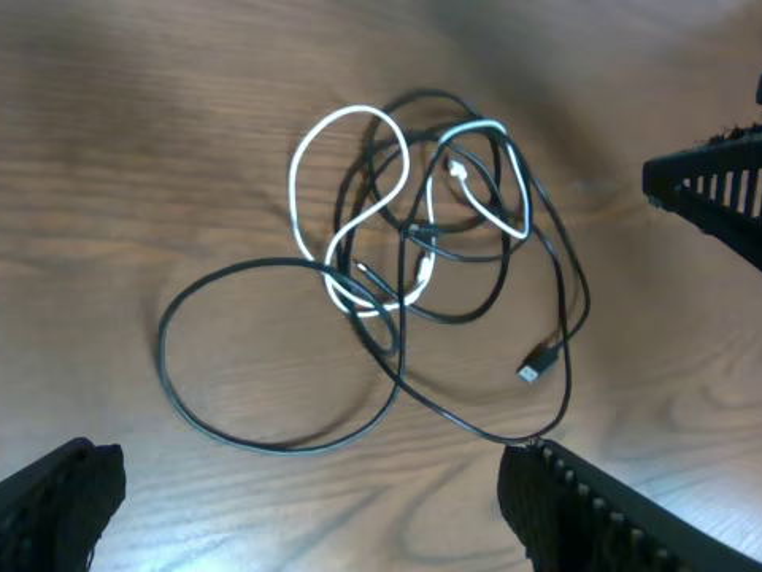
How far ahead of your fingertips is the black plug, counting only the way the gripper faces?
30.8 centimetres
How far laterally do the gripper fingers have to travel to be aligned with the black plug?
19.9 centimetres right
